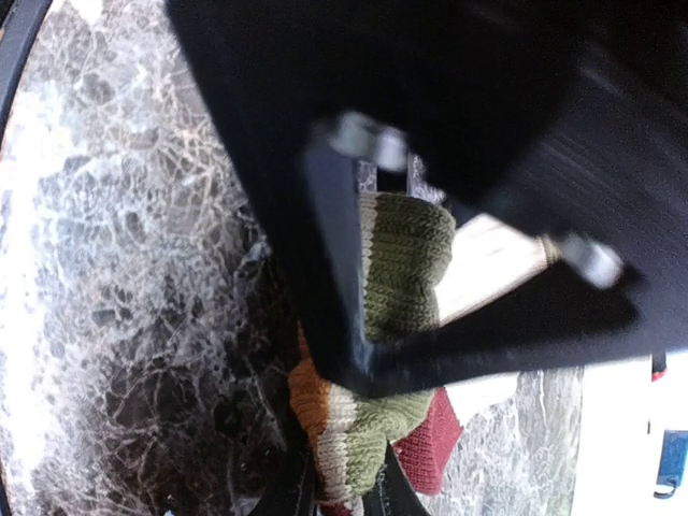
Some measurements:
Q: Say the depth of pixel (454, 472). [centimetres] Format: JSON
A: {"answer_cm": 13.0}
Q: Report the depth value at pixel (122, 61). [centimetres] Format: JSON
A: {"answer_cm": 8.1}
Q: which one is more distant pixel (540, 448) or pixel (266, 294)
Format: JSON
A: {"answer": "pixel (540, 448)"}
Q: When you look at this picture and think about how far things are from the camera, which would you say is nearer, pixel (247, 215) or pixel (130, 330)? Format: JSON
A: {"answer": "pixel (130, 330)"}
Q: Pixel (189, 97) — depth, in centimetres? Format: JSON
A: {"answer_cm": 9.2}
